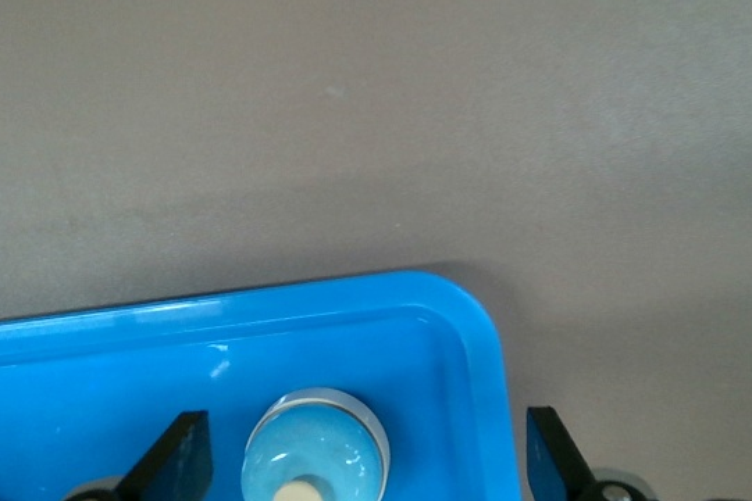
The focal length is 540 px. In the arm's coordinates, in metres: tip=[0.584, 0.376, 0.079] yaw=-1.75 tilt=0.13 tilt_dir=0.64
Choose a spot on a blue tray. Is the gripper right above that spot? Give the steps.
Blue tray: pixel (68, 394)
Going straight down, the gripper lands at: (394, 352)
Error right in the picture ≈ -0.155 m
Error up in the picture ≈ -0.022 m
Picture right, in the arm's axes = (cos(yaw), sin(yaw)) = (cos(-1.75), sin(-1.75)) = (-0.178, -0.984)
Picture up, in the arm's axes = (-sin(yaw), cos(yaw)) = (0.984, -0.178)
Move = error right * picture right + error up * picture up = -0.155 * (-0.178, -0.984) + (-0.022) * (0.984, -0.178) = (0.006, 0.156) m
Goal = tip + move = (0.584, 0.376) + (0.006, 0.156) = (0.590, 0.532) m
Distance to move = sqrt(0.006^2 + 0.156^2) = 0.156 m
Lined up (within 0.02 m)? 0.156 >= 0.02, so no
